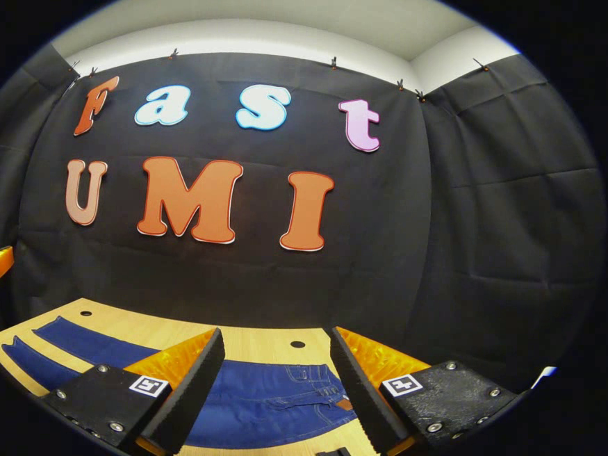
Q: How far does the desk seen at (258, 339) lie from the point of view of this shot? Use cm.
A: 69.1 centimetres
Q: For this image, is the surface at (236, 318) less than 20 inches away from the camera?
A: No
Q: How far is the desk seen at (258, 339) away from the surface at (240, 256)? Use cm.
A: 35.2 centimetres
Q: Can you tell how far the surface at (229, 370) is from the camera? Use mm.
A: 456 millimetres
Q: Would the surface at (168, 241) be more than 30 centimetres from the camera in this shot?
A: Yes
